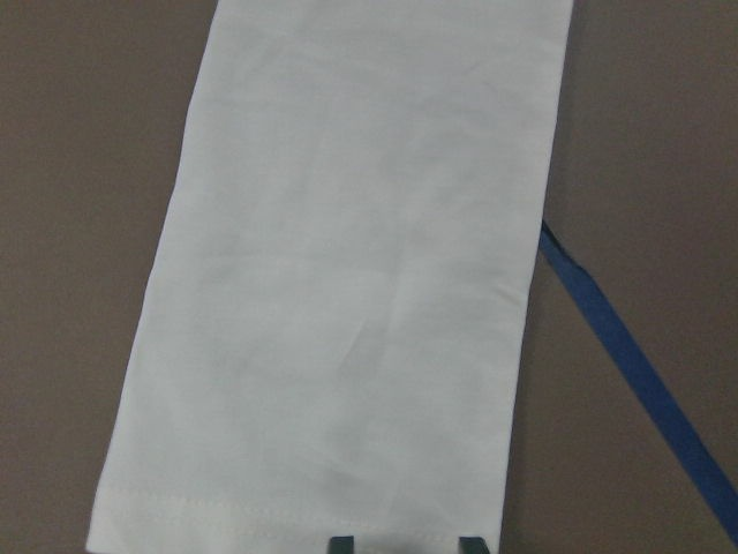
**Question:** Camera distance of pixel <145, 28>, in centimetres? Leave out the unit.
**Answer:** 20.1

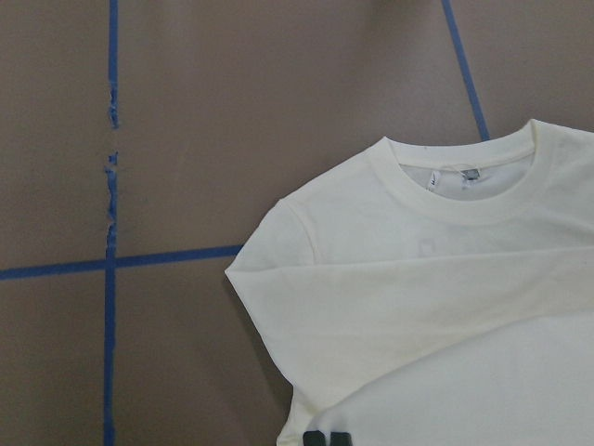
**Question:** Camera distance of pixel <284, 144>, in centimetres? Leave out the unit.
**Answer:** 45.9

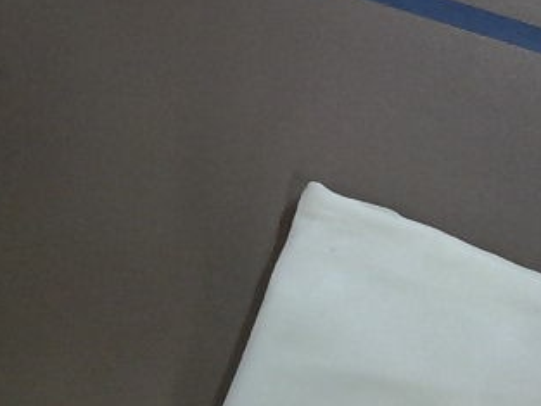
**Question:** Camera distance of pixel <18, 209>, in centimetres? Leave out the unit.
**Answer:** 24.3

